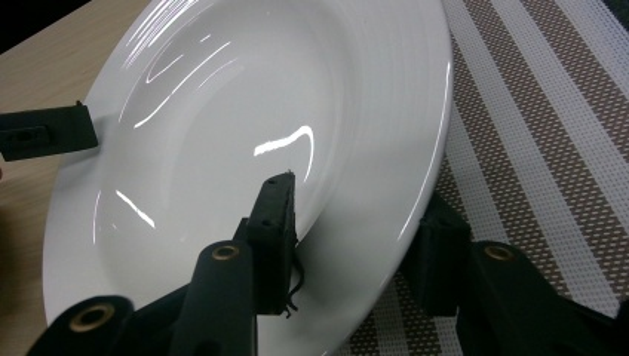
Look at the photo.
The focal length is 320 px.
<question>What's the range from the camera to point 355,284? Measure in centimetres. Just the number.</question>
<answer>7.4</answer>
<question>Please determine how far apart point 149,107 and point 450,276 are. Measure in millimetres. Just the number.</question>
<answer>185</answer>
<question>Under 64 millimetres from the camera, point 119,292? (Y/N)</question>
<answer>N</answer>
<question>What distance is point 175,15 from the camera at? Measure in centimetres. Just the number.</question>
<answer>18.3</answer>
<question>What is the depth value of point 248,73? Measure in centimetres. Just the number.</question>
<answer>17.3</answer>
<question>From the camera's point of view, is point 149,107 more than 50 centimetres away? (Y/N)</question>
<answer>N</answer>
